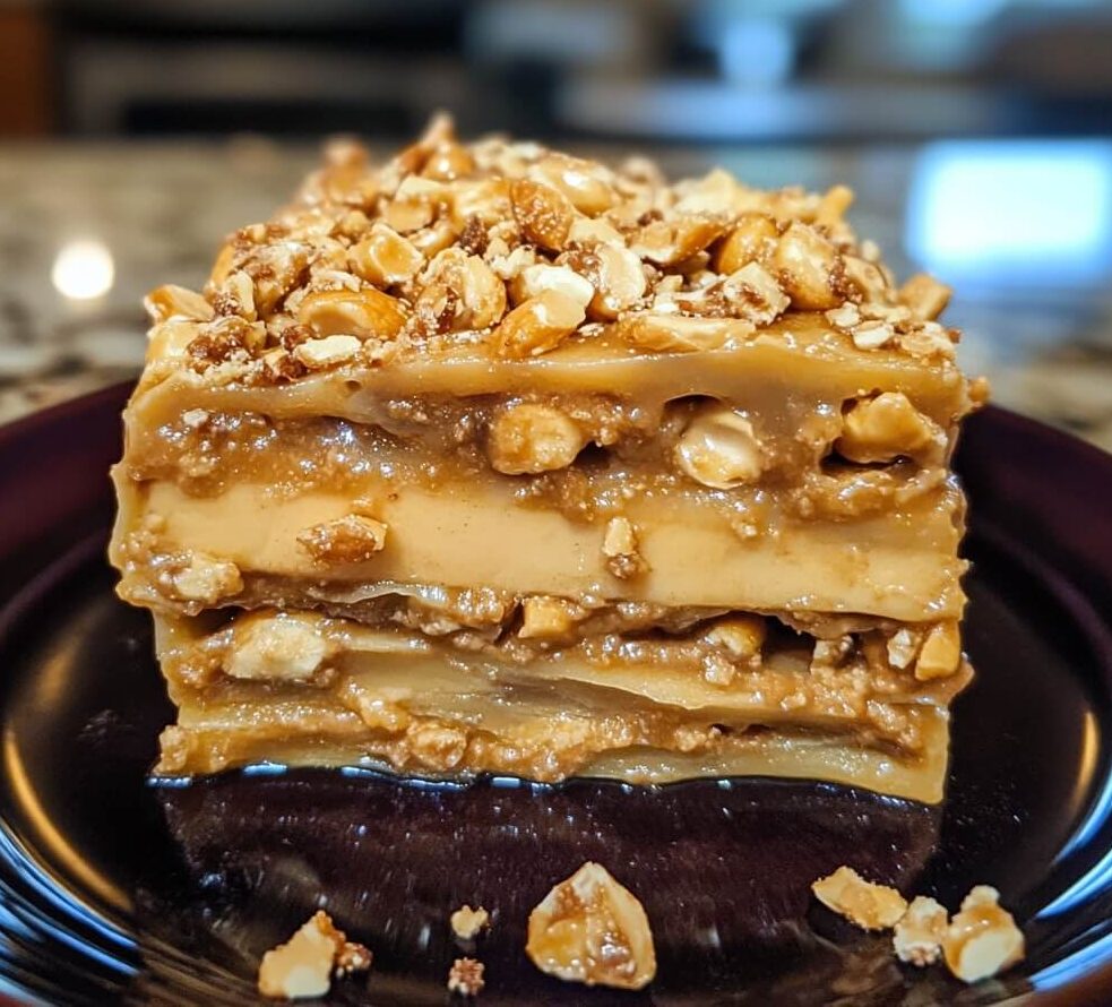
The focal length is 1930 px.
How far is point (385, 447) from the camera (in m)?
0.175
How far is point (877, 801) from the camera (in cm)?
18.0
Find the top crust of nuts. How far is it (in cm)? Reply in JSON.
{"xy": [531, 263], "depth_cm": 17.5}
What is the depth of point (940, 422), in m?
0.170
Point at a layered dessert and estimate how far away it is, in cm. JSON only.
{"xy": [552, 479], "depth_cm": 17.4}
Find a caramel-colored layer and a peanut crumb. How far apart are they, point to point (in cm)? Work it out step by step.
Caramel-colored layer: at (560, 553), depth ~ 17.7 cm
Peanut crumb: at (593, 932), depth ~ 15.9 cm
Difference across the image ~ 3.1 cm
Depth difference = 17.7 - 15.9 = 1.8 cm
Distance = sqrt(difference across the image**2 + depth difference**2) = sqrt(3.1**2 + 1.8**2) = 3.6 cm
